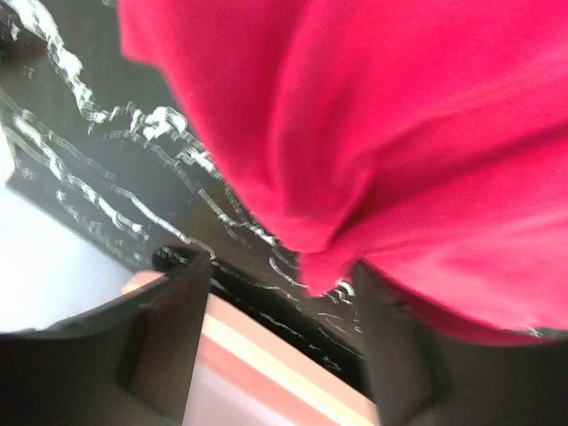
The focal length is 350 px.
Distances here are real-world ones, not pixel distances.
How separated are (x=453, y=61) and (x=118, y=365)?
0.334 ft

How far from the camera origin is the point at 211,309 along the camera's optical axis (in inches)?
9.75

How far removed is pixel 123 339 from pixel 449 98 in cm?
9.4

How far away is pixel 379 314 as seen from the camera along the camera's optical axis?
4.18 inches

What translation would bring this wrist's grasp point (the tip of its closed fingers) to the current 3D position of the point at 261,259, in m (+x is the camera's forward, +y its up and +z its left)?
(0.064, -0.007, 0.013)

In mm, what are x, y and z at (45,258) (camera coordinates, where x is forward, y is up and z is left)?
(349, -43, 244)

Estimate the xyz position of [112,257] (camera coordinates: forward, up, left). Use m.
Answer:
(0.350, -0.042, 0.176)

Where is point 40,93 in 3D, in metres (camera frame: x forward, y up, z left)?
(0.188, 0.067, 0.135)

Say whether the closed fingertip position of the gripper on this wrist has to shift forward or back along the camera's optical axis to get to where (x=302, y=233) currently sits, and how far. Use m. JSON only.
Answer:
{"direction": "back", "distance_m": 0.019}

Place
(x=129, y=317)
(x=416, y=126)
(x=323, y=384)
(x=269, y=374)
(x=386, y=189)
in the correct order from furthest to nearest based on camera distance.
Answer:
1. (x=269, y=374)
2. (x=323, y=384)
3. (x=386, y=189)
4. (x=416, y=126)
5. (x=129, y=317)

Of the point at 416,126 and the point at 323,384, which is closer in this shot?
the point at 416,126

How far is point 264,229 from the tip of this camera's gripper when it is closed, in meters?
0.040

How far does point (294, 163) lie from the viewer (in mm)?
110

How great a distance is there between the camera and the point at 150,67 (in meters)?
0.138

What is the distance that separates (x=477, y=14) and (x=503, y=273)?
0.300 ft

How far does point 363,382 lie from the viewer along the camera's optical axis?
0.958ft

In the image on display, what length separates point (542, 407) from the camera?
1.76 inches

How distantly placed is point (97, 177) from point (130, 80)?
0.107 meters

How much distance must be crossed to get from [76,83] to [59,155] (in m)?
0.089

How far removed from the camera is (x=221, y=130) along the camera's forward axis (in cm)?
11.2

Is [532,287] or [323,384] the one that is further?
[323,384]

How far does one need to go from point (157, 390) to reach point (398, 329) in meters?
0.064

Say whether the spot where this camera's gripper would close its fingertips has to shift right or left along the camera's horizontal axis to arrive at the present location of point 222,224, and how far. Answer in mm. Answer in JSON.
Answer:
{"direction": "left", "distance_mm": 35}

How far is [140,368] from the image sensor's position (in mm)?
77

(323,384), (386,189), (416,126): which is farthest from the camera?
(323,384)

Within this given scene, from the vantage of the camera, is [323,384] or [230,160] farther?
[323,384]

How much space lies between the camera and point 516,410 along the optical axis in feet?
0.163
